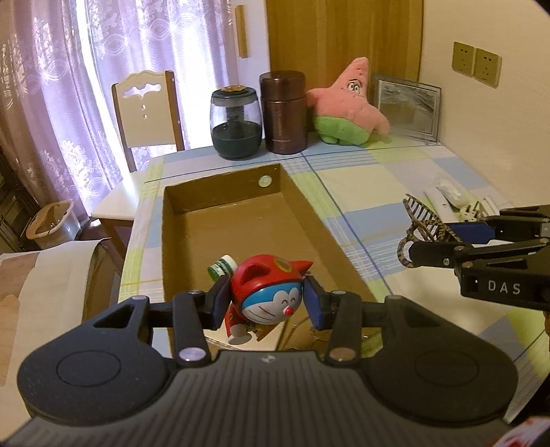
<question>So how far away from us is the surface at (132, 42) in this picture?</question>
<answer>approximately 99.2 cm</answer>
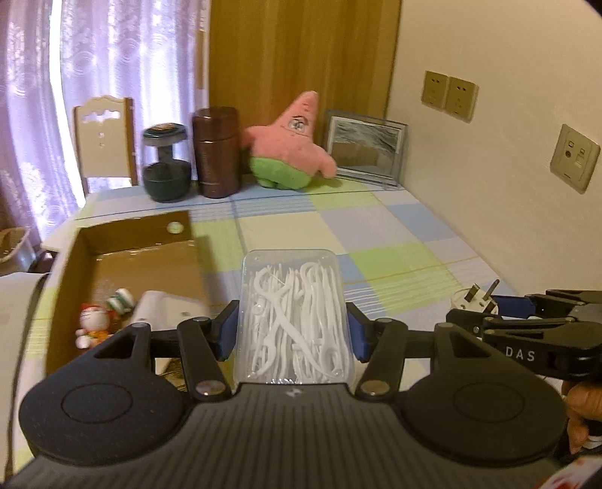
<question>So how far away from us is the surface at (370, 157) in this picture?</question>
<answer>approximately 69.9 cm</answer>
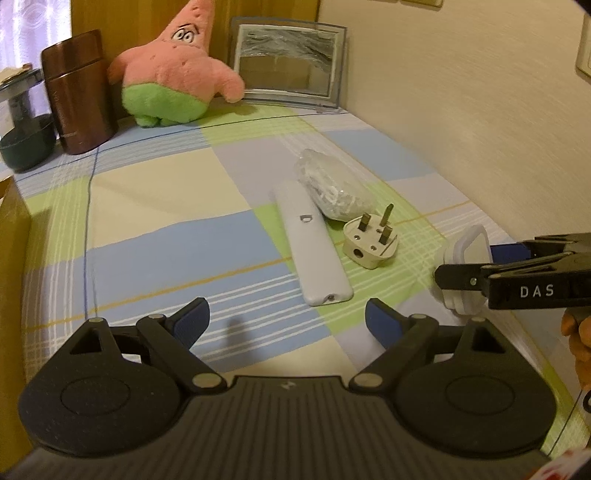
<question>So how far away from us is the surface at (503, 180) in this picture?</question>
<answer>approximately 27.7 cm</answer>
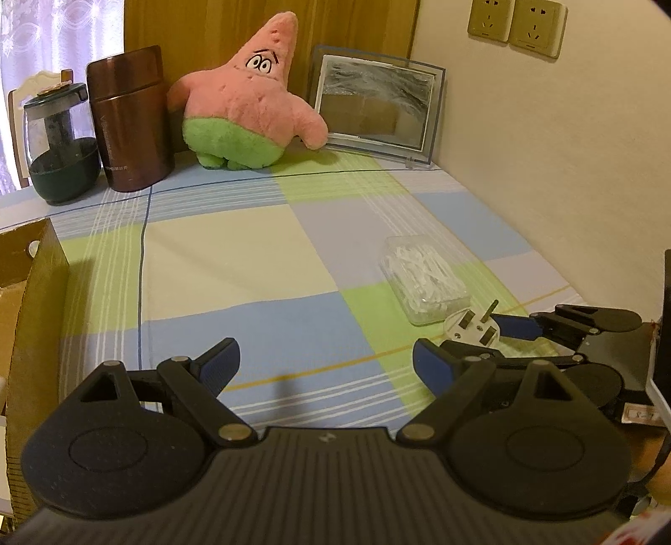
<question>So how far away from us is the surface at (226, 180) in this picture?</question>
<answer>approximately 39.2 cm</answer>
